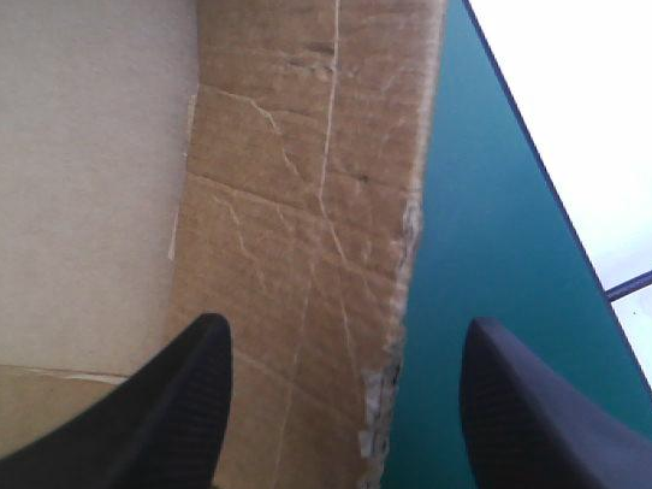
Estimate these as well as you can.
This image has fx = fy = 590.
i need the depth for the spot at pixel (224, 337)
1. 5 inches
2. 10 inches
1. 5 inches
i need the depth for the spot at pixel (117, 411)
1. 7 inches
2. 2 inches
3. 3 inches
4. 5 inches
3. 3 inches
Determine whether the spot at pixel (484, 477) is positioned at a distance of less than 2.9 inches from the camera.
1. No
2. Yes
1. No
